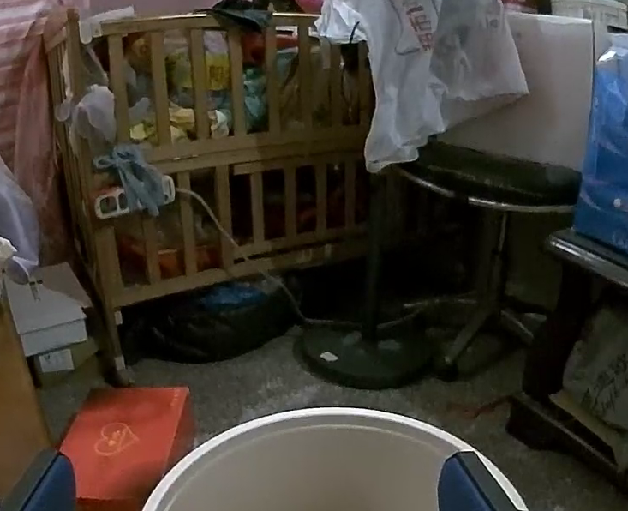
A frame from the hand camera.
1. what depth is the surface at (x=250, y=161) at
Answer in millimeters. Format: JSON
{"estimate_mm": 1195}
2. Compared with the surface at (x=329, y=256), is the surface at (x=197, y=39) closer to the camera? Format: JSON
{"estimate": true}
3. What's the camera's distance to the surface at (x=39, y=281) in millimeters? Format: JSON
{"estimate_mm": 1259}
